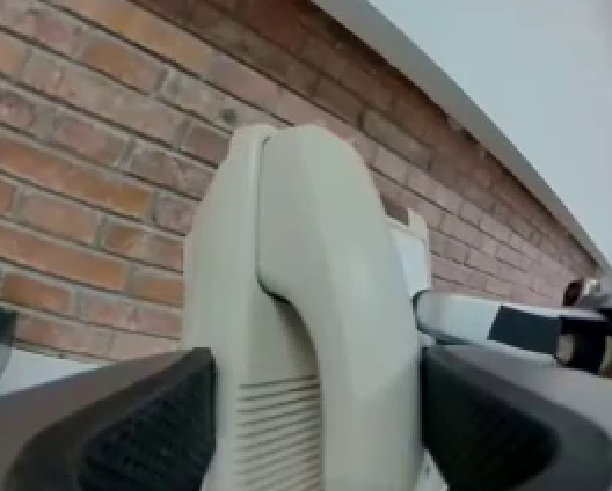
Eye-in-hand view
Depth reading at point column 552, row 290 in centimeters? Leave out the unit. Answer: 156.6
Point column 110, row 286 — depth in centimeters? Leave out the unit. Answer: 50.9
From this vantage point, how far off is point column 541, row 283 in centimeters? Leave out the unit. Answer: 144.5
